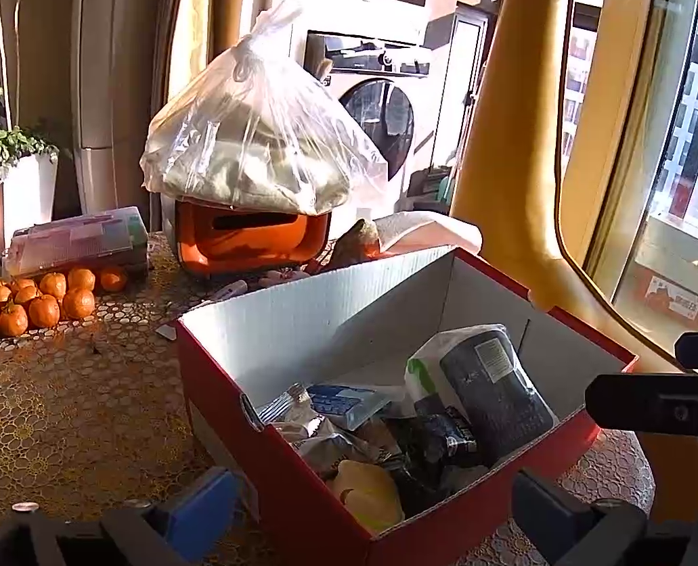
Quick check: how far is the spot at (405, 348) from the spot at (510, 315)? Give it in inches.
4.4in
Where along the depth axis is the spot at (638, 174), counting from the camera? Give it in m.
0.853m
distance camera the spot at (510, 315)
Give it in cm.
43.9cm
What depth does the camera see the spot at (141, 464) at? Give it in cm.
34.0cm
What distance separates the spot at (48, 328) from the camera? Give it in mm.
477mm
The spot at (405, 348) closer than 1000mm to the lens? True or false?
True
